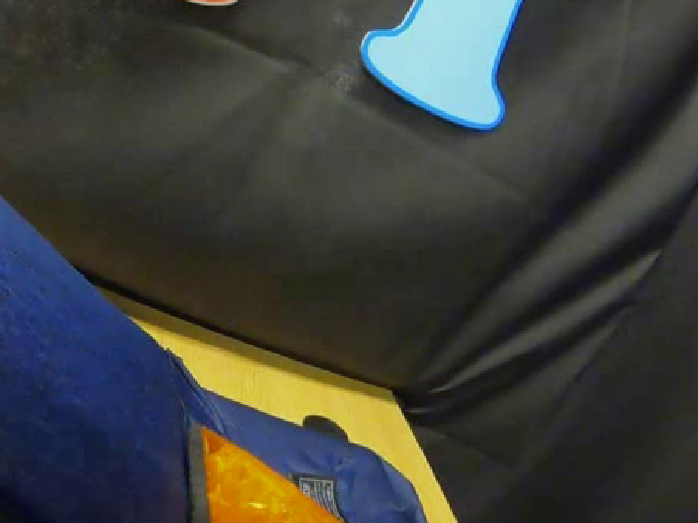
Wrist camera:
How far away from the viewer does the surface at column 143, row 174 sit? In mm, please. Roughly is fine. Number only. 393
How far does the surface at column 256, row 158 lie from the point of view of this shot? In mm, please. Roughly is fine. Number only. 417
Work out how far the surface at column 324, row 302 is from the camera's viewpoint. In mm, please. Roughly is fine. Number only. 516
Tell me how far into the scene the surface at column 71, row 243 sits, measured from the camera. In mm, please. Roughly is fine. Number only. 408
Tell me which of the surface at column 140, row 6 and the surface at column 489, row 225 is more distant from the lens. surface at column 489, row 225
